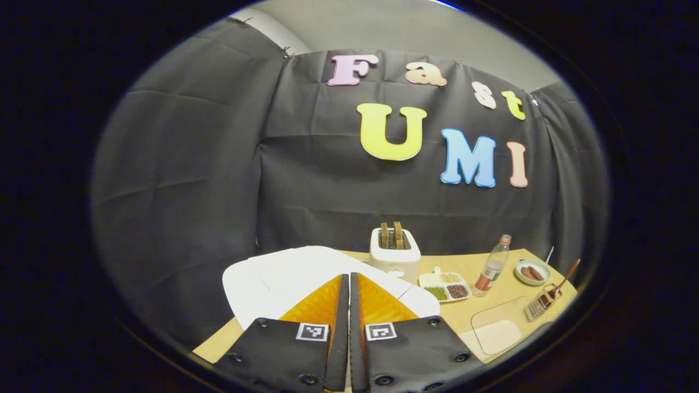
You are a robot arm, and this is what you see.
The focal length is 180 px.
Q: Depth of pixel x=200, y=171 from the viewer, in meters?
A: About 0.521 meters
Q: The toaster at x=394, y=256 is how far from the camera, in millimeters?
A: About 365 millimeters
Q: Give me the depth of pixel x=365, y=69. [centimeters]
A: About 77.2 centimeters
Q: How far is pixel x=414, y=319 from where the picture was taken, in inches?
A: About 2.4 inches
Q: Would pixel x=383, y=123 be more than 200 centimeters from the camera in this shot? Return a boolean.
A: False
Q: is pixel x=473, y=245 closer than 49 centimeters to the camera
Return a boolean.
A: False
